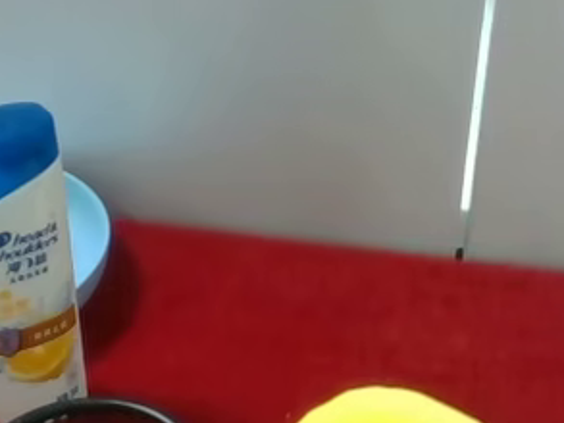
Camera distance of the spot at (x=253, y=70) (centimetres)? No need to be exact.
About 67 centimetres.

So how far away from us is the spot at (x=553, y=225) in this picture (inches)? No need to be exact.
About 27 inches.

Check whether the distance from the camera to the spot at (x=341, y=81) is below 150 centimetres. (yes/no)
Yes.

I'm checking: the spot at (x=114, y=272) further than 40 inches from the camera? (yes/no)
No.

